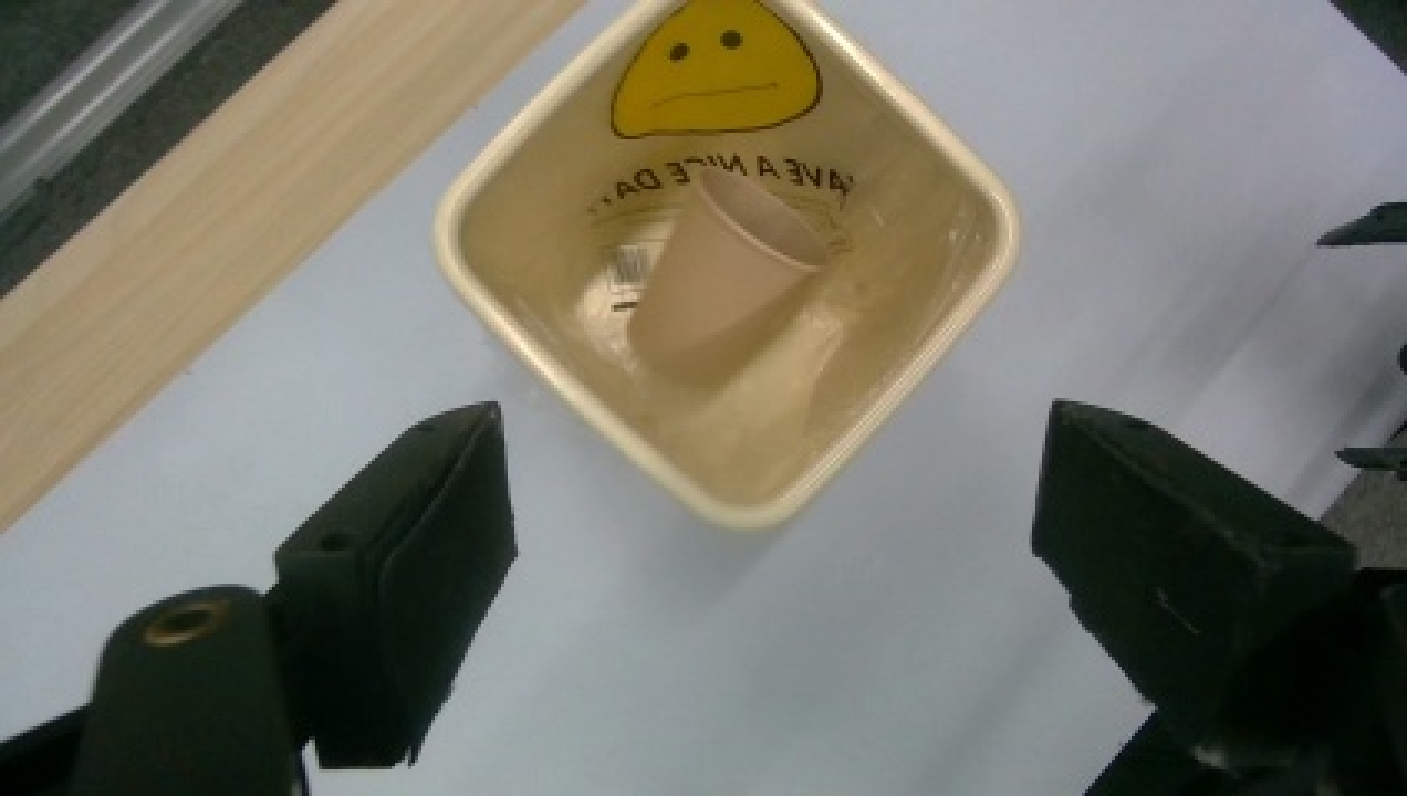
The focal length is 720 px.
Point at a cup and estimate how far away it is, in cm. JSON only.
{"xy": [748, 273], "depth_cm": 30.9}
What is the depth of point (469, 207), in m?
0.24
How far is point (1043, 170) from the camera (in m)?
0.41
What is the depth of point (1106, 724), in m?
0.39
